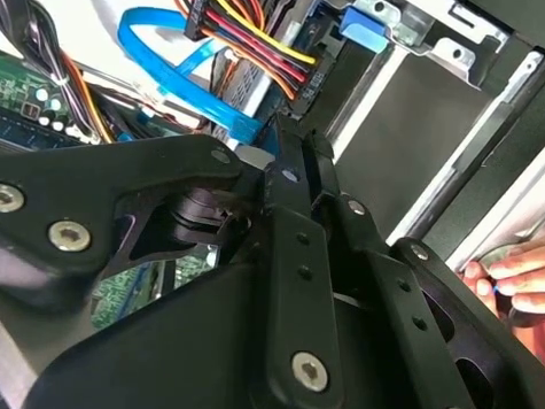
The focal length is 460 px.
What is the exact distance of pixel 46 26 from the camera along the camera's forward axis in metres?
0.222

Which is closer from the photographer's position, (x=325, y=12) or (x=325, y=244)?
(x=325, y=244)

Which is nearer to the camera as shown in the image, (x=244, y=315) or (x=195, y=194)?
(x=244, y=315)

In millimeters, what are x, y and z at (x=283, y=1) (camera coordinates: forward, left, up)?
(200, -5, 92)

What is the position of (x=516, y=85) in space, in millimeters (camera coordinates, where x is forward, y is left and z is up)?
(165, -90, 44)

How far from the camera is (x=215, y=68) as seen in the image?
10.69 inches

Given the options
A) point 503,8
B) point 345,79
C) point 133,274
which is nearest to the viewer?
point 503,8

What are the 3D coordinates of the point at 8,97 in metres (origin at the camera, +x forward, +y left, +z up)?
(0.295, 0.177, 0.072)

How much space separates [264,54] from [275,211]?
0.083 m

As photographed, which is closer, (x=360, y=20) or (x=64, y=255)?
(x=64, y=255)

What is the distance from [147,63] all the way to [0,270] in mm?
114

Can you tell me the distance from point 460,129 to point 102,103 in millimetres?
191

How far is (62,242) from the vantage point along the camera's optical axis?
0.070 meters

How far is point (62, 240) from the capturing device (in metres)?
0.070

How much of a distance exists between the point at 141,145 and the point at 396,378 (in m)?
0.069

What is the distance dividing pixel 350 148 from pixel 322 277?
0.770 feet

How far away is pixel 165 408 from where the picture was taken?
0.199 feet

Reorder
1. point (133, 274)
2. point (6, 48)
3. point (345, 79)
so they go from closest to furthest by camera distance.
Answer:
point (345, 79) < point (6, 48) < point (133, 274)

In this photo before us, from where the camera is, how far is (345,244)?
0.115 meters

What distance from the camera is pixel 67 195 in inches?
3.07

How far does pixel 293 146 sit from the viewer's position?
0.141 m

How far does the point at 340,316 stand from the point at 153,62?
0.387 ft

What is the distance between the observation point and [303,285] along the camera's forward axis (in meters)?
0.083
